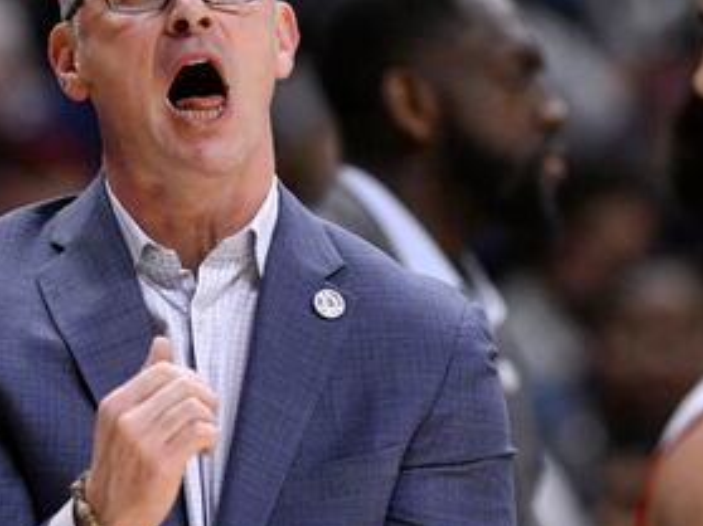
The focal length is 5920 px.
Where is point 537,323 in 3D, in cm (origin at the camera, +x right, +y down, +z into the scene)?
(66, 21, 2093)

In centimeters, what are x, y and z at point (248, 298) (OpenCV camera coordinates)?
(-13, 5, 774)

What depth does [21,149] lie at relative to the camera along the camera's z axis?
60.6 feet

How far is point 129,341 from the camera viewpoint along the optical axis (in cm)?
752

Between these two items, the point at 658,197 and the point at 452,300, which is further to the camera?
the point at 658,197

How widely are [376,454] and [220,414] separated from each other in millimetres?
251

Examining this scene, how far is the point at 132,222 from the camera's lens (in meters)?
7.77

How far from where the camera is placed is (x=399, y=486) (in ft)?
24.5

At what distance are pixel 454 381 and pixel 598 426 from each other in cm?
1213

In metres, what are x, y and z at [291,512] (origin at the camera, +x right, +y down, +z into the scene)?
(-0.08, 0.31, 7.37)

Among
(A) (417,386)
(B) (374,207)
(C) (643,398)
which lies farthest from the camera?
(C) (643,398)

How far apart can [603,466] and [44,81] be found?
3040 mm

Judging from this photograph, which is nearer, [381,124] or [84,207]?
[84,207]

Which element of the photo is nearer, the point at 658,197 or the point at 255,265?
the point at 255,265

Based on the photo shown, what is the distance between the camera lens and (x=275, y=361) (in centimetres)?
749

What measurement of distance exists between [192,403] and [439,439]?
84 centimetres

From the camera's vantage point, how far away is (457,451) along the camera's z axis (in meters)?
7.55

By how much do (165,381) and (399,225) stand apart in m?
4.34

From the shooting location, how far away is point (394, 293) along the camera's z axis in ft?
25.3

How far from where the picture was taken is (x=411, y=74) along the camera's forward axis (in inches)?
466

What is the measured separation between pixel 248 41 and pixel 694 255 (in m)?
14.2

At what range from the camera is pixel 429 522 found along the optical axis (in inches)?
293

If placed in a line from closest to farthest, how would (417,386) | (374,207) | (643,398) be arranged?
(417,386) < (374,207) < (643,398)
